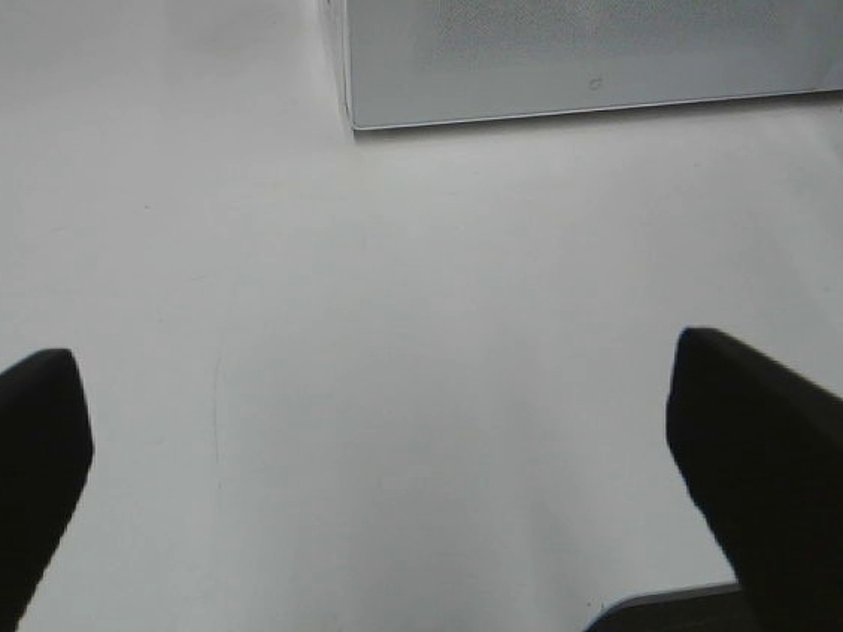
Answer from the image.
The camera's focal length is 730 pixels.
From the fingertips, the distance to the white box-shaped microwave oven comes to 400 mm.
